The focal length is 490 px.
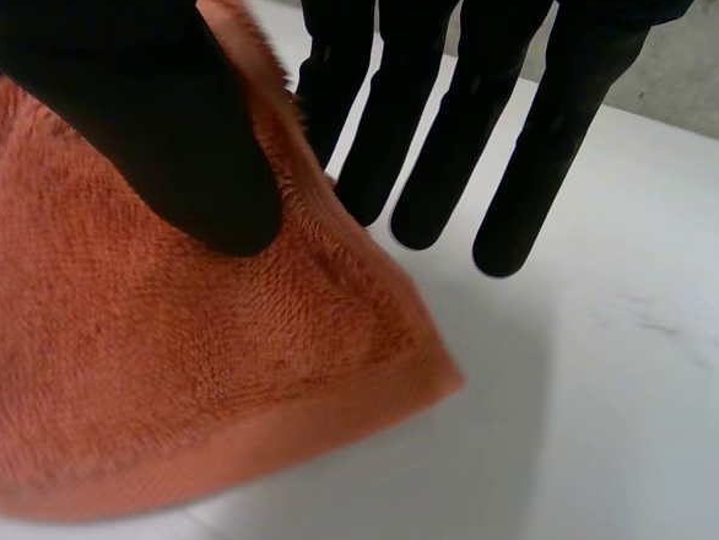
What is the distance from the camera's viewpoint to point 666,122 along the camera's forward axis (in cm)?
49.8

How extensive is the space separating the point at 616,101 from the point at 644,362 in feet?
1.334

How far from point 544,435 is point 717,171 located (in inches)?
14.35

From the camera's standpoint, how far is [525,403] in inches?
6.86

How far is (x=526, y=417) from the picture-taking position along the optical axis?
17.0 centimetres

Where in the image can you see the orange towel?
(142, 382)

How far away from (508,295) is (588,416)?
61mm

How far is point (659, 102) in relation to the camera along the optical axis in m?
0.493

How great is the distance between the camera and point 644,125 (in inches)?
18.57

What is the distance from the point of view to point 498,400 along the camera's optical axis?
0.569 feet

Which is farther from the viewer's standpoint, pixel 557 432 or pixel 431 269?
pixel 431 269

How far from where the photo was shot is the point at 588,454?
0.163 metres

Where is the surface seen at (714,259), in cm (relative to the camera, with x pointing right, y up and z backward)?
(19.5, 0.6, -26.8)

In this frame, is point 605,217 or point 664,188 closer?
point 605,217

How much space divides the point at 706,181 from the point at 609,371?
0.278m

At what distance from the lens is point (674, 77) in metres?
0.478

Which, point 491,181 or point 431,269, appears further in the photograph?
point 491,181

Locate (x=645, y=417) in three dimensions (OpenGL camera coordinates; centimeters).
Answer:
(10.4, -5.4, -17.7)
